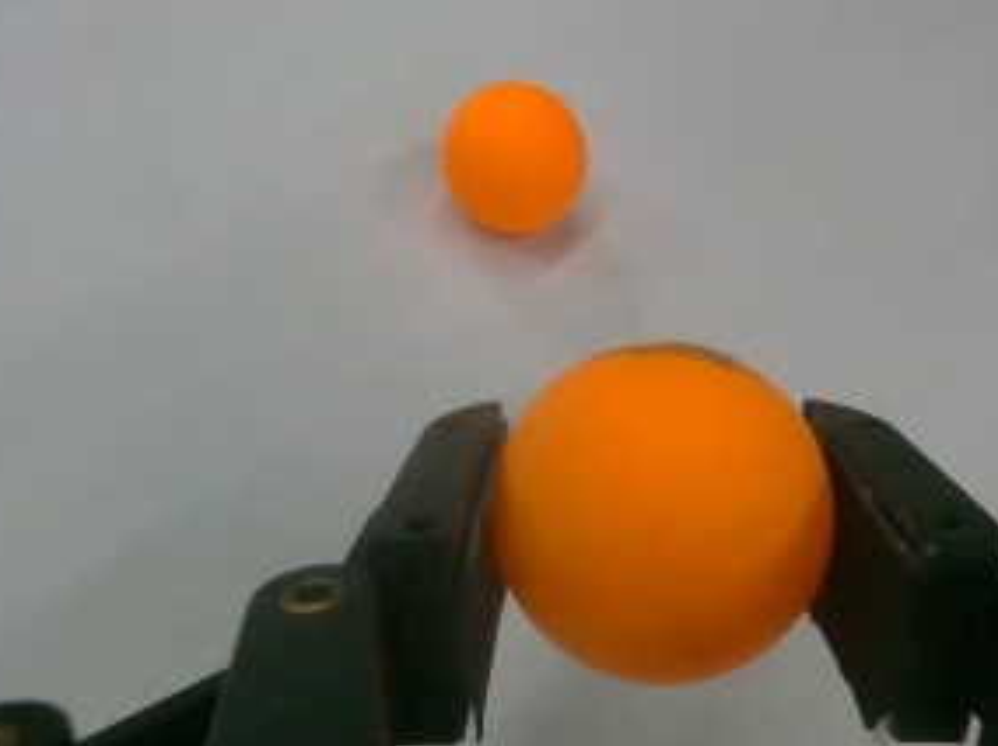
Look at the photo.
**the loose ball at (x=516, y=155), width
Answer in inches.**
Approx. 1.5 inches.

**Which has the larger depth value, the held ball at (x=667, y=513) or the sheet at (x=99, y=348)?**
The sheet.

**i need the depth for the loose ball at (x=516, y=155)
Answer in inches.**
Approx. 7.7 inches.

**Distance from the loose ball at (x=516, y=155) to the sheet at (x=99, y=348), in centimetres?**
Approx. 11.1 centimetres.

